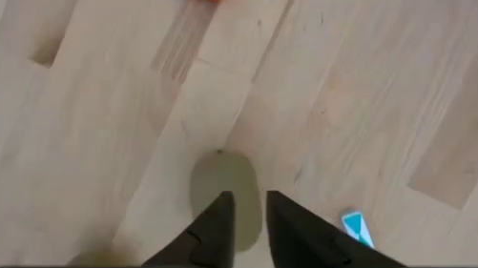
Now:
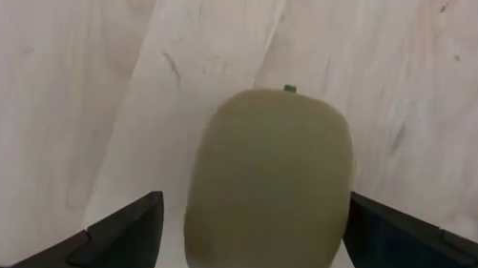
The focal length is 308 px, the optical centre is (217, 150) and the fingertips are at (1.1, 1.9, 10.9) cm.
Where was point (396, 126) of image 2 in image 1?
[297, 169]
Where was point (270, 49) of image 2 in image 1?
[236, 124]
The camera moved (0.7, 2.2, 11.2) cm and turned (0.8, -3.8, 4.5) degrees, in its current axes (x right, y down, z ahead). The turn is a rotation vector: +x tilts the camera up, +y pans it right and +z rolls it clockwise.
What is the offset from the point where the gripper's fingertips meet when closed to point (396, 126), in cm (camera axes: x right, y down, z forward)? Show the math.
Same point in image 1: (297, 169)
Lens distortion: small
With the camera's turn undone = (297, 169) rotated by (-0.8, 3.8, -4.5) degrees = (321, 166)
Parallax in x = 321 - 396 = -75 px
Pixels from centre = 321 - 217 = 104 px
Depth = (focal length · move right - pixels from centre · move ahead) / parallax = (308 · 0.7 - 104 · 11.2) / (-75) = (215.6 - 1164.8) / (-75) = -949.2 / (-75) = 12.7 cm
Right of the camera = (x - centre x) · depth / focal length = (396 - 217) · 12.7 / 308 = 7.4 cm
Down from the camera = (y - centre y) · depth / focal length = (126 - 150) · 12.7 / 308 = -1.0 cm
Offset = (right, down, depth) - fingertips = (7.4, -1.0, 12.7) - (1.1, 1.9, 10.9) = (6.3, -2.9, 1.8) cm
Would closing now pinch that exact spot? no
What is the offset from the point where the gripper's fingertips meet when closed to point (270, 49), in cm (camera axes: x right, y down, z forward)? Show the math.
Same point in image 1: (236, 124)
Lens distortion: small
With the camera's turn undone = (236, 124) rotated by (-0.8, 3.8, -4.5) degrees = (255, 126)
Parallax in y = 126 - 49 = 77 px
Pixels from centre = 126 - 150 = -24 px
Depth = (focal length · move down - pixels from centre · move ahead) / parallax = (308 · 2.2 - (-24) · 11.2) / 77 = (677.6 - (-268.8)) / 77 = 946.4 / 77 = 12.3 cm
Right of the camera = (x - centre x) · depth / focal length = (270 - 217) · 12.3 / 308 = 2.1 cm
Down from the camera = (y - centre y) · depth / focal length = (49 - 150) · 12.3 / 308 = -4.0 cm
Offset = (right, down, depth) - fingertips = (2.1, -4.0, 12.3) - (1.1, 1.9, 10.9) = (1.0, -5.9, 1.4) cm
Would closing now pinch that exact spot? no
